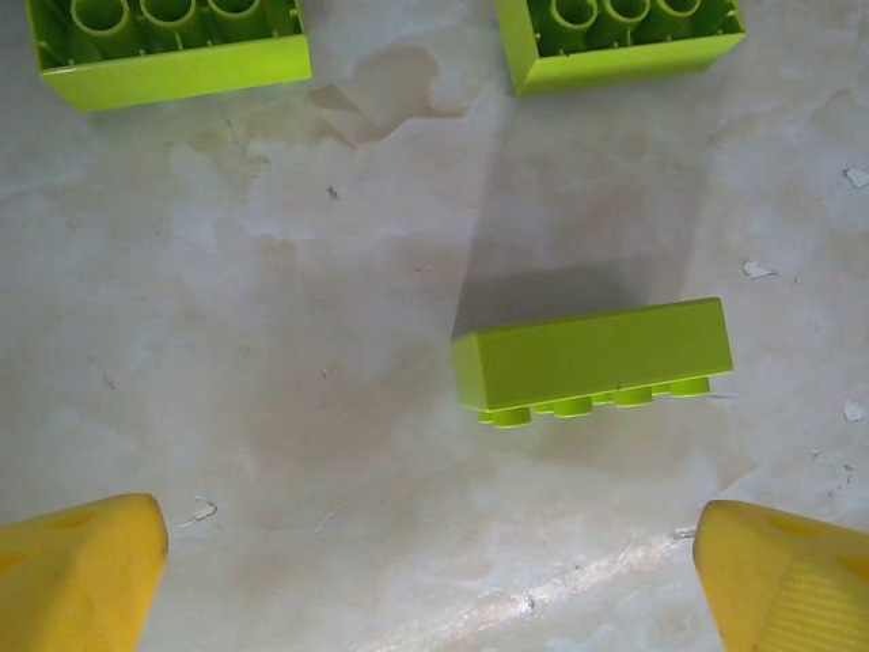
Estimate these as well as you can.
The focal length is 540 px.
which way to nudge the arm for the lime green lego at (562, 367), left or right
Right
